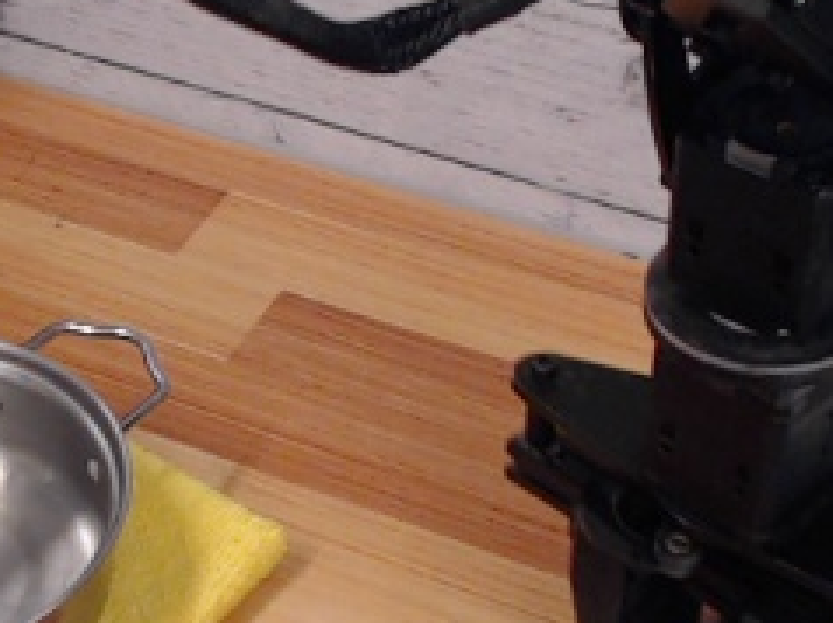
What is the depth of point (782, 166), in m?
0.327
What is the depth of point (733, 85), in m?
0.342
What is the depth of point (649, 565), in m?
0.417
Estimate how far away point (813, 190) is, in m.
0.325
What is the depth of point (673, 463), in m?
0.384
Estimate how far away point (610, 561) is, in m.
0.409
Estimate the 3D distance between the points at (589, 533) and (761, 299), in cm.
7.7
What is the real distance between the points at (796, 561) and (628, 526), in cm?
4.1
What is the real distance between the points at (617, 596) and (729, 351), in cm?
7.9
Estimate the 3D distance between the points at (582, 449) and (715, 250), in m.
0.084
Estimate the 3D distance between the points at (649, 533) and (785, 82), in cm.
10.0
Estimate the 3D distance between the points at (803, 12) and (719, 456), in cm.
10.6
